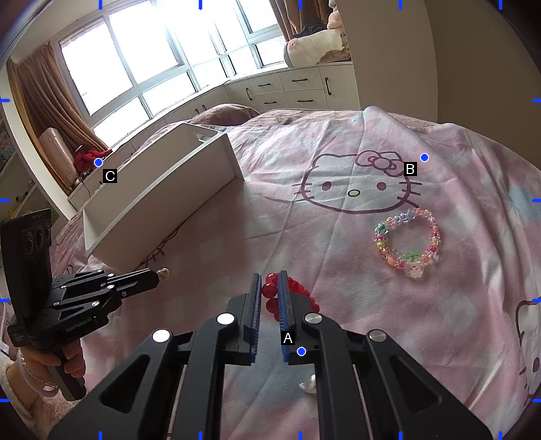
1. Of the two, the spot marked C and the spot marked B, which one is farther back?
Probably the spot marked C.
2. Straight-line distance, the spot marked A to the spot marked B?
Somewhere around 0.29 m.
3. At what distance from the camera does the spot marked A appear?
0.07 m.
